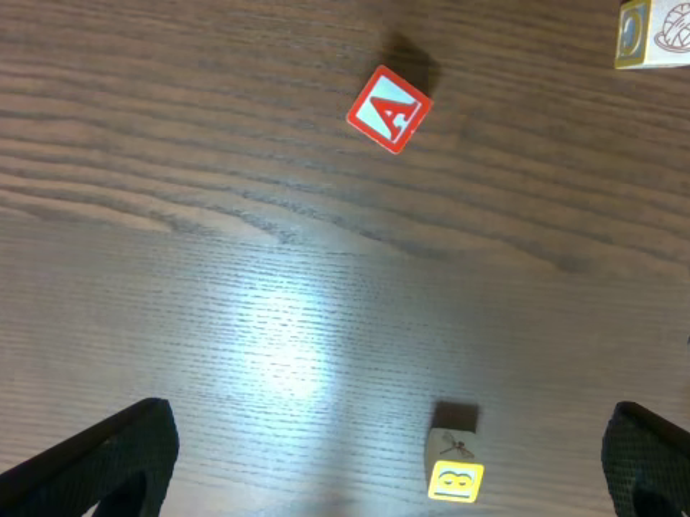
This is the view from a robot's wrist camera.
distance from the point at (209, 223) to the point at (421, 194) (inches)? 4.7 inches
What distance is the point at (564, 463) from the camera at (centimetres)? 30.4 centimetres
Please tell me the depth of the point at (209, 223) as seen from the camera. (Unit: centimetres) 26.8 centimetres
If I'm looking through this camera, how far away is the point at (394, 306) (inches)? 10.9 inches
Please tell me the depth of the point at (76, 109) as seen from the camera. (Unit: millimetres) 254 millimetres
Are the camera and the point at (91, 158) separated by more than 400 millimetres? Nope
